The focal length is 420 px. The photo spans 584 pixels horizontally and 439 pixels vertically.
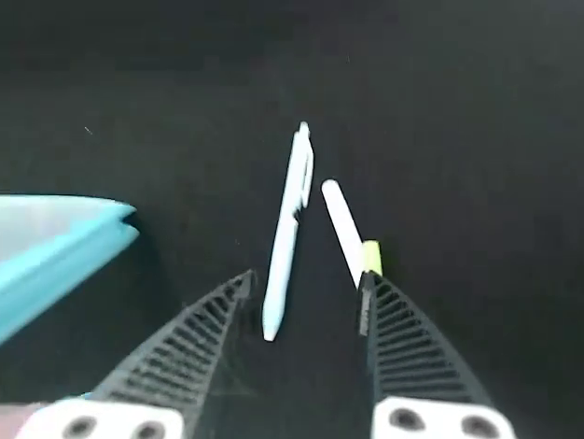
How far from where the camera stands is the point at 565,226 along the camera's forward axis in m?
0.26

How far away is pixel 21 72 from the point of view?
31.5 centimetres

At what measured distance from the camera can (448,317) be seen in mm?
241

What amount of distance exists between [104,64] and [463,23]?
10.66 inches

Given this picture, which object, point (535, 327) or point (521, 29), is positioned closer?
point (535, 327)

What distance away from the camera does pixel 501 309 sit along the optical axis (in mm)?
241

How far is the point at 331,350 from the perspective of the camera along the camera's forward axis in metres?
0.23

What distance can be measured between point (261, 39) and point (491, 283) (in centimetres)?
23.3

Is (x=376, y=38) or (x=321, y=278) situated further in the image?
(x=376, y=38)

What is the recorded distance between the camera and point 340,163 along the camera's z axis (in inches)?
10.97

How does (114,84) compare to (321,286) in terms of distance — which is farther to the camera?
(114,84)

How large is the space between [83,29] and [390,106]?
244 mm

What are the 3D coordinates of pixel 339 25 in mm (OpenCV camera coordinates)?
(36, -148, 323)

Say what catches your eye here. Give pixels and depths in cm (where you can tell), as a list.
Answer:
- yellow band [371,256]
- pale blue pen [289,230]: 25.8 cm

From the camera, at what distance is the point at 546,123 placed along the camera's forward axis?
285 mm

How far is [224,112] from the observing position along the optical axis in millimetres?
296

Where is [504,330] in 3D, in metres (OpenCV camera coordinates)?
(0.118, 0.061, 0.237)

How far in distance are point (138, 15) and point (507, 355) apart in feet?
1.15
